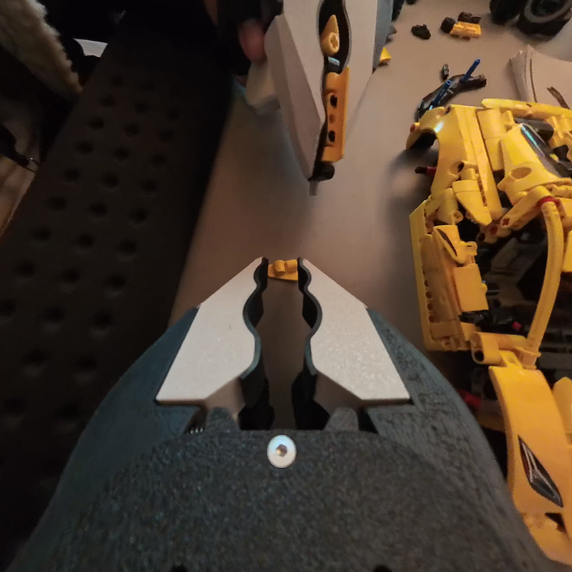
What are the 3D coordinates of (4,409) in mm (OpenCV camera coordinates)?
(-128, 56, 109)

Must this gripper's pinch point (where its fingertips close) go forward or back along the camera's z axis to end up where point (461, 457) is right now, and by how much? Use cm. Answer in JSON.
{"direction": "back", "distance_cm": 10.0}

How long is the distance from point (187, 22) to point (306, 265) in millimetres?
245

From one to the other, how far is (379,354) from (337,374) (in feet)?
0.053

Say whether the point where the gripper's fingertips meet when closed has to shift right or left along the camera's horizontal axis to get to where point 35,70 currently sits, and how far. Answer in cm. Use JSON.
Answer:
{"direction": "left", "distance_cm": 16.7}

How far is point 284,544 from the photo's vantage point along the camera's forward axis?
3.8 cm

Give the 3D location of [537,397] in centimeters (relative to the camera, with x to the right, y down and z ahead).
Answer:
(11.0, 4.9, 10.5)

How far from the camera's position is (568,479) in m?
0.099

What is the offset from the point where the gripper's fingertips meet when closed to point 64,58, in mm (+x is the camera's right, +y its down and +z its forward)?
(-149, -138, 9)

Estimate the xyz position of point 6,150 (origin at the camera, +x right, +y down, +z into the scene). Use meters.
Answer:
(-0.188, -0.091, 0.161)

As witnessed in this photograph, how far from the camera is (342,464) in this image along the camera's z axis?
0.048m

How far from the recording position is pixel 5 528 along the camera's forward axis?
0.097 meters

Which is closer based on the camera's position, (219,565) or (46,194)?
(219,565)

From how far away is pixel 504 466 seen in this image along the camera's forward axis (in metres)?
0.134

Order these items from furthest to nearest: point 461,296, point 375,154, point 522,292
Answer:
point 375,154 → point 522,292 → point 461,296

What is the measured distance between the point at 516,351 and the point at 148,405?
0.514 feet

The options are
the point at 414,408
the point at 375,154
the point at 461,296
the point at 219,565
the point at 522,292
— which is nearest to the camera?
the point at 219,565

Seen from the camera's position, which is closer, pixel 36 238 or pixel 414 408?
pixel 414 408

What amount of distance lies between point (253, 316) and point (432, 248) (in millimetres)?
117

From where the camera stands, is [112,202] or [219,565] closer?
[219,565]

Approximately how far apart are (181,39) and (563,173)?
0.920 feet

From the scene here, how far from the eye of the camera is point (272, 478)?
0.150 feet

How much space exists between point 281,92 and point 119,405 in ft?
0.468

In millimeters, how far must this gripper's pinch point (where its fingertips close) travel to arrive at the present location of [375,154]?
134

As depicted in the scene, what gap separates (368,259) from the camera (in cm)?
17.4

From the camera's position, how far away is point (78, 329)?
4.84 inches

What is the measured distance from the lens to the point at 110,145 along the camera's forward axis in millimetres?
158
